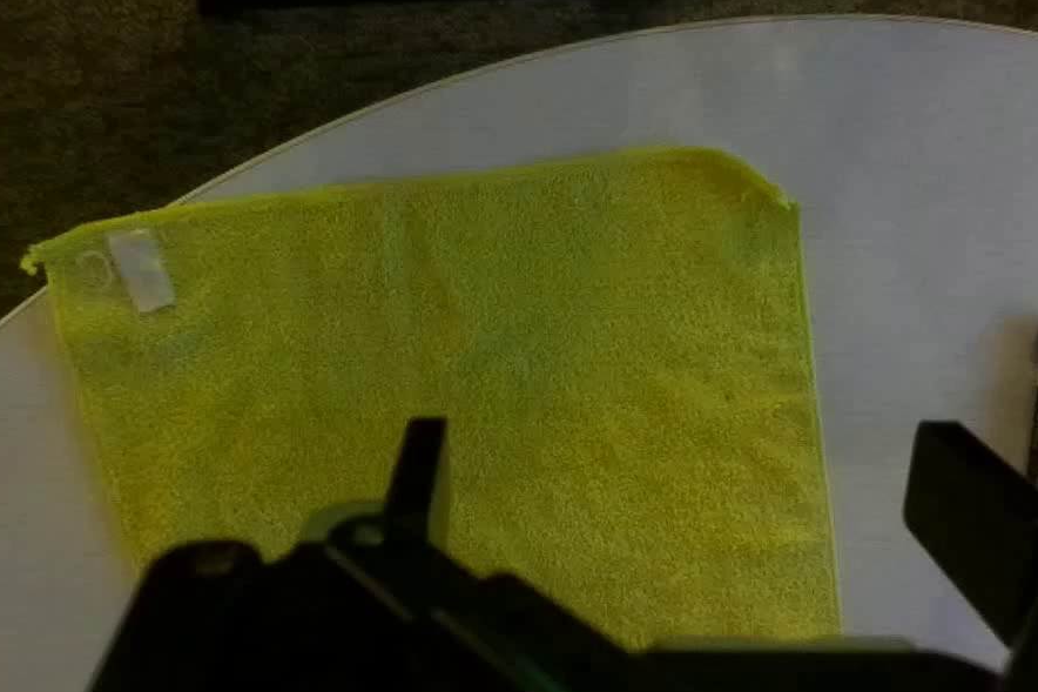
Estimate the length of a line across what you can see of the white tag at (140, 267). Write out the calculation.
True size ≈ 3.8 cm
Edge pixels: (128, 230), (154, 309)
Size in the image = √((154 - 128)² + (309 - 230)²) = 83 px
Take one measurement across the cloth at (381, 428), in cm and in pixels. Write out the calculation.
True size ≈ 36.2 cm
Edge pixels: (97, 457), (813, 384)
Size in the image = √((813 - 97)² + (457 - 384)²) = 720 px
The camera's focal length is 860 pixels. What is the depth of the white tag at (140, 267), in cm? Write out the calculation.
Depth = focal length × true size / size in the image = 860 × 3.8 / 83 = 39.4 cm
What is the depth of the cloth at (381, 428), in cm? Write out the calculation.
Depth = focal length × true size / size in the image = 860 × 36.2 / 720 = 43.2 cm
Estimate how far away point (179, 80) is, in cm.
103.7
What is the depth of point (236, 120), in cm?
105.4
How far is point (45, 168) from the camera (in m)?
1.041
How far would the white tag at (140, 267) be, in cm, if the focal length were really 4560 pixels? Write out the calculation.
Depth = focal length × true size / size in the image = 4560 × 3.8 / 83 = 208.8 cm
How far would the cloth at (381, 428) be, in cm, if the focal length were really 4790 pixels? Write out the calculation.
Depth = focal length × true size / size in the image = 4790 × 36.2 / 720 = 240.8 cm
